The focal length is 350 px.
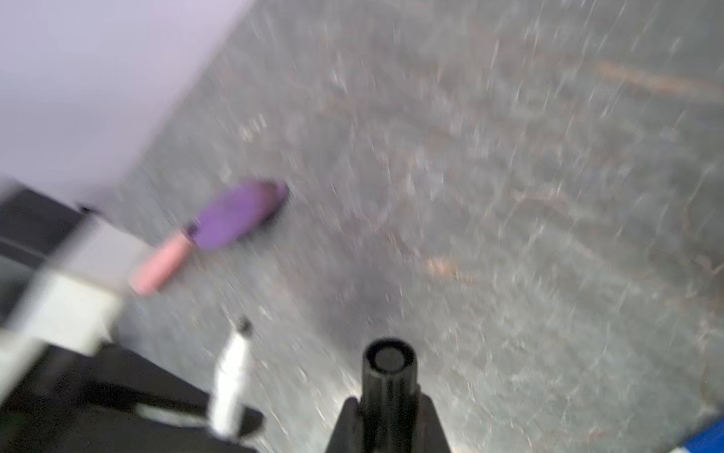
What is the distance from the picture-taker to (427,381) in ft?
0.79

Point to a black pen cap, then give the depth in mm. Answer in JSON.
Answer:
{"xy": [387, 365], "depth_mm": 78}

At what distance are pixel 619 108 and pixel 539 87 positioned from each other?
0.175ft

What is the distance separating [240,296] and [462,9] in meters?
0.32

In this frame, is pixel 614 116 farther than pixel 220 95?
No

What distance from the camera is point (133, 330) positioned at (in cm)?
42.4

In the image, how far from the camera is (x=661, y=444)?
172 mm

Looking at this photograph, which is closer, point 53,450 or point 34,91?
point 53,450

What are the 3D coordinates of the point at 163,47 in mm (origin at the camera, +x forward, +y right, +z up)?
(462, -253, 217)

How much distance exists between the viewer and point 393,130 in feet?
0.98

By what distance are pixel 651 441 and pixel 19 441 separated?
27.9cm

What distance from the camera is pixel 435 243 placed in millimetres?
258

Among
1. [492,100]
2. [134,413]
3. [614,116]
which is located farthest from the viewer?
[492,100]

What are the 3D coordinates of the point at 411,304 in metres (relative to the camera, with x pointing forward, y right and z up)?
(0.257, 0.038, -0.054)

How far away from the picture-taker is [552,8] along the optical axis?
25.0 centimetres

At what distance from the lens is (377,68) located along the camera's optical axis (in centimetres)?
32.5

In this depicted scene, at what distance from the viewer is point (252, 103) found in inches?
16.13

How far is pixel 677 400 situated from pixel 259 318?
0.30 meters
